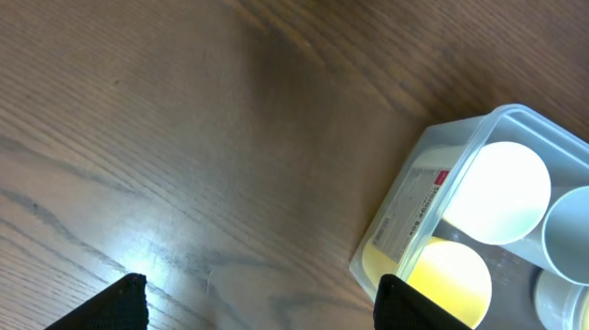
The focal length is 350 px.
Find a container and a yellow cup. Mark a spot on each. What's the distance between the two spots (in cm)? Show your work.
Container: pixel (416, 202), depth ~ 27.0 cm
Yellow cup: pixel (449, 278), depth ~ 25.5 cm
Gap in the image plane ~ 5.8 cm
Depth gap = 27.0 - 25.5 = 1.5 cm
Straight-line distance = sqrt(gap in the image plane**2 + depth gap**2) = sqrt(5.8**2 + 1.5**2) = 6.0 cm
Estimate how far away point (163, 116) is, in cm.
30.3
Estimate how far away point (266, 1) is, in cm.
30.5
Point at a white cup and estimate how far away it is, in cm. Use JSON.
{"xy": [558, 246], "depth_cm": 26.7}
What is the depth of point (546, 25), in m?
0.335
